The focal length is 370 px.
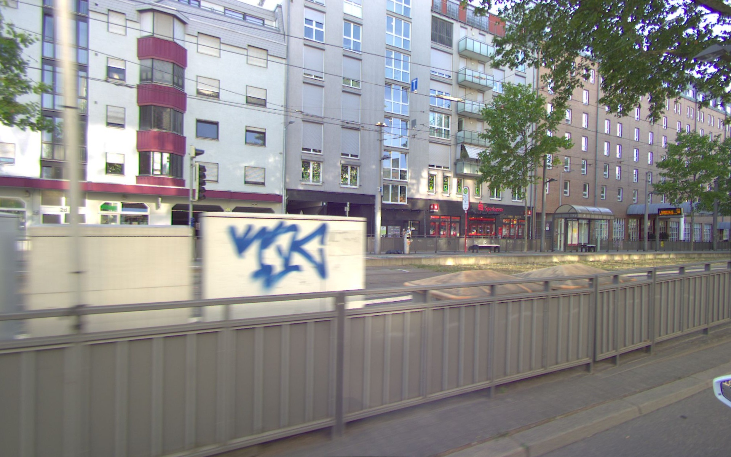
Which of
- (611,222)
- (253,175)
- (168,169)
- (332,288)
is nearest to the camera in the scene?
(332,288)

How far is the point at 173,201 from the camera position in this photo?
24.5 m

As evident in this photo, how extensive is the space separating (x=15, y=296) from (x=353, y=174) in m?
33.9

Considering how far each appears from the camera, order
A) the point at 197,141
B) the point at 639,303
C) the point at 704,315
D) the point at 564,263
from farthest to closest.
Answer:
1. the point at 197,141
2. the point at 564,263
3. the point at 704,315
4. the point at 639,303

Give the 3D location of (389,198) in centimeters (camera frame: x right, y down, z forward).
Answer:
(187, -277, 3298)

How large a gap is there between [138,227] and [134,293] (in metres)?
25.2

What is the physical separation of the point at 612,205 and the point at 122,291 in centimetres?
5912

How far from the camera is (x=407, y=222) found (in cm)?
3393

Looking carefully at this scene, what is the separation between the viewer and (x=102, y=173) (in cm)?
2265

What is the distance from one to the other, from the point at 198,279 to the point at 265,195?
25.0m

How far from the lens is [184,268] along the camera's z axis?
7.43 feet

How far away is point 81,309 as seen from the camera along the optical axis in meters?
7.23

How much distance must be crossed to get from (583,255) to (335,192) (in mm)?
17855

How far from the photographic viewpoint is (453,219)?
37383 mm

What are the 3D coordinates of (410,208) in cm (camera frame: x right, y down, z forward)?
(368, -190, 3277)

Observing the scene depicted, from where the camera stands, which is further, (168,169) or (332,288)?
(168,169)

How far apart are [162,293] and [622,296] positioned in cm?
441

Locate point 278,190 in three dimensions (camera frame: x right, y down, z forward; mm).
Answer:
(-6715, -2928, 27916)

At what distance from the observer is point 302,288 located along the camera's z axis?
2603 millimetres

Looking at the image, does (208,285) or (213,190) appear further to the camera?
(213,190)

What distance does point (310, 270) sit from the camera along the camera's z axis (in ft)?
8.64

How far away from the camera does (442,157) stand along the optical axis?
117ft

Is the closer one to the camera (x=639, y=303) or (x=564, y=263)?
(x=639, y=303)
